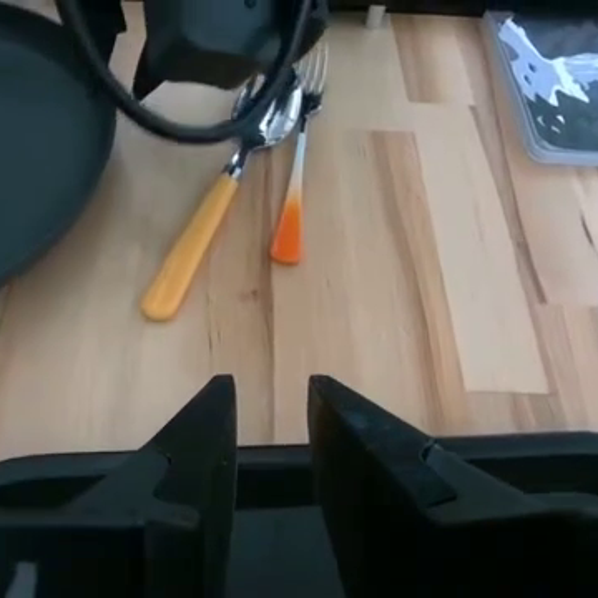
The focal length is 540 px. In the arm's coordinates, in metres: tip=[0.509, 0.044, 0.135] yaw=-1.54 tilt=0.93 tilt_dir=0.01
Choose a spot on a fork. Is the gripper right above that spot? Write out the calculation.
Fork: at (284, 225)
Going straight down, the gripper lands at: (244, 524)
Offset right in the picture ~ 0.024 m
Offset up in the picture ~ 0.156 m
Picture right, in the arm's axes = (cos(yaw), sin(yaw)) = (cos(-1.54), sin(-1.54)) = (0.031, -1.000)
Picture up, in the arm's axes = (-sin(yaw), cos(yaw)) = (1.000, 0.031)
Move = offset right * picture right + offset up * picture up = 0.024 * (0.031, -1.000) + 0.156 * (1.000, 0.031) = (0.157, -0.019) m
New position = tip + move = (0.509, 0.044) + (0.157, -0.019) = (0.666, 0.025) m
Distance to move = sqrt(0.157**2 + (-0.019)**2) = 0.158 m
Lined up (within 0.02 m)? 0.158 >= 0.02, so no
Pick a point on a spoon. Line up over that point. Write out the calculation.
Spoon: at (190, 249)
Going straight down, the gripper lands at: (244, 524)
Offset right in the picture ~ -0.028 m
Offset up in the picture ~ 0.137 m
Picture right, in the arm's axes = (cos(yaw), sin(yaw)) = (cos(-1.54), sin(-1.54)) = (0.031, -1.000)
Picture up, in the arm's axes = (-sin(yaw), cos(yaw)) = (1.000, 0.031)
Move = offset right * picture right + offset up * picture up = -0.028 * (0.031, -1.000) + 0.137 * (1.000, 0.031) = (0.136, 0.032) m
New position = tip + move = (0.509, 0.044) + (0.136, 0.032) = (0.645, 0.076) m
Distance to move = sqrt(0.136**2 + 0.032**2) = 0.140 m
Lined up already (within 0.02 m)? 0.140 >= 0.02, so no
